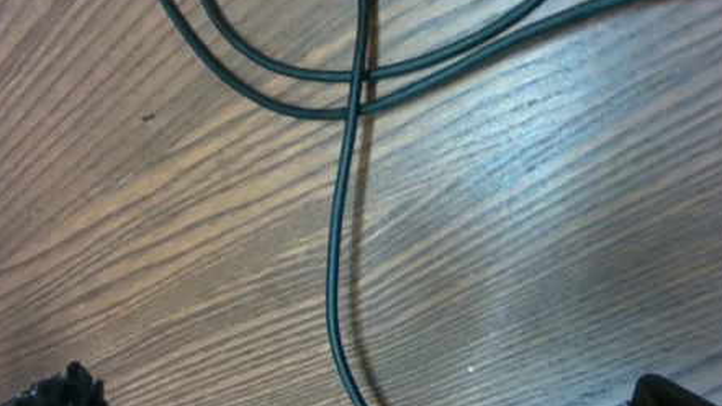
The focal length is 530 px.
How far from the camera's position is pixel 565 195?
7.39 inches

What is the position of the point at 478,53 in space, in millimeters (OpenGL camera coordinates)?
(43, 55, -193)

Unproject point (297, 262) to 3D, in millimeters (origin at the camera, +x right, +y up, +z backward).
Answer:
(-27, -26, -229)

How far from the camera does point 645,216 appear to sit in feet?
0.59

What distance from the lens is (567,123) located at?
7.31 inches

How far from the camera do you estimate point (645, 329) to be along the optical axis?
181 millimetres

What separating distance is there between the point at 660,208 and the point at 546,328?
58mm

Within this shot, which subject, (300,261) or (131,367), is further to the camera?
(131,367)

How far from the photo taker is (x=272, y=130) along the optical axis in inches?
8.97

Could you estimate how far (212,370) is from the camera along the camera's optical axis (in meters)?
0.25

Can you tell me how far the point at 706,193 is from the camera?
0.17 metres

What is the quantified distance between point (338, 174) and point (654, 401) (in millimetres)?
144

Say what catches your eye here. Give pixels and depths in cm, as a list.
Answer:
- charger [334, 249]: 21.4 cm

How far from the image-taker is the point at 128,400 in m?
0.27

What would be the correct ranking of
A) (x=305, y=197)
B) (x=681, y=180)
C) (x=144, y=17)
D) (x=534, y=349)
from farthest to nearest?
(x=144, y=17)
(x=305, y=197)
(x=534, y=349)
(x=681, y=180)

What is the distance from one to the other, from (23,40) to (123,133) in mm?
81

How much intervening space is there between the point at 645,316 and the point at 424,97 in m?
0.11

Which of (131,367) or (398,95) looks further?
(131,367)
